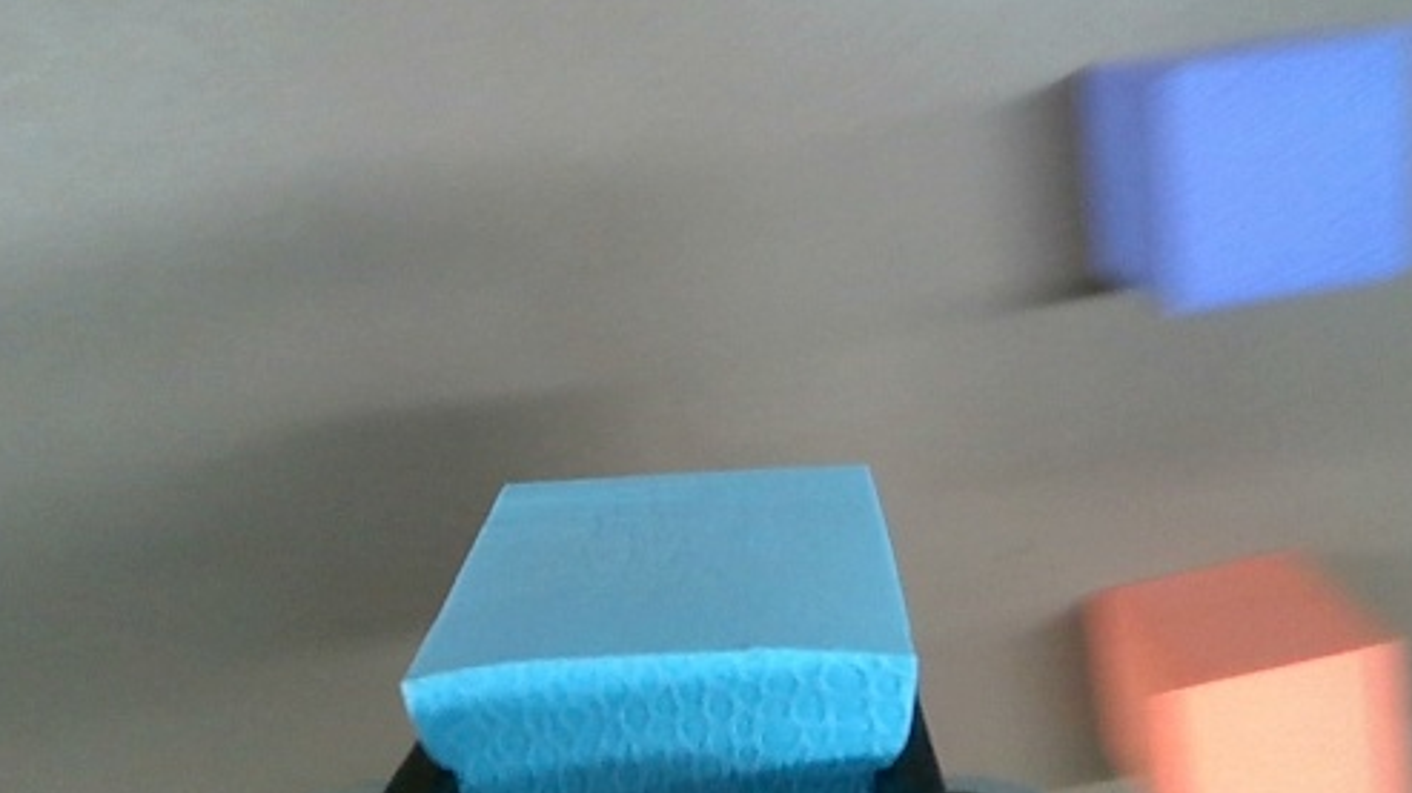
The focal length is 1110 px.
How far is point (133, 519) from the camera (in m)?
0.335
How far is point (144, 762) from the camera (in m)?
0.356
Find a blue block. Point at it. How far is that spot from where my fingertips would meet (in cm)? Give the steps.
Where the fingertips would meet: pixel (684, 720), depth: about 16.4 cm
Blue block: pixel (1255, 170), depth: about 26.3 cm
Ahead = object depth - fingertip depth = 26.3 - 16.4 = 9.9 cm
Right of the fingertips: about 12.9 cm
Down from the fingertips: about -9.5 cm
Total distance = sqrt(ahead^2 + right^2 + down^2) = sqrt(9.9^2 + 12.9^2 + (-9.5)^2) = 18.8 cm
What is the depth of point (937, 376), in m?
0.333
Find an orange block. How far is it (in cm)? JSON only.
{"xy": [1250, 691], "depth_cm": 30.3}
